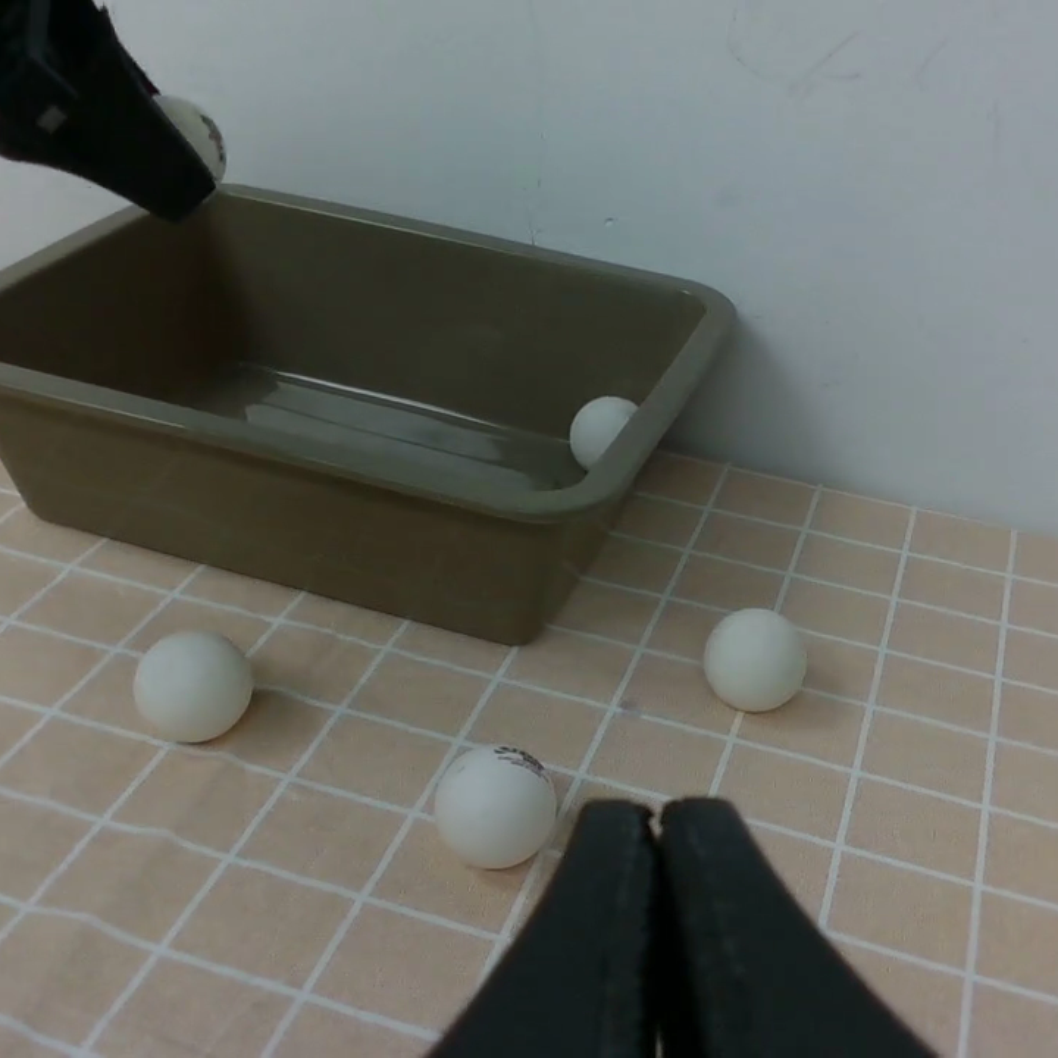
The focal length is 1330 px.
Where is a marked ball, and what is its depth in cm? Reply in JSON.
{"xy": [495, 805], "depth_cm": 42.5}
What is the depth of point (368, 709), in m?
0.51
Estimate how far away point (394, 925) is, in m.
0.42
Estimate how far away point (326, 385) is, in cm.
71.7
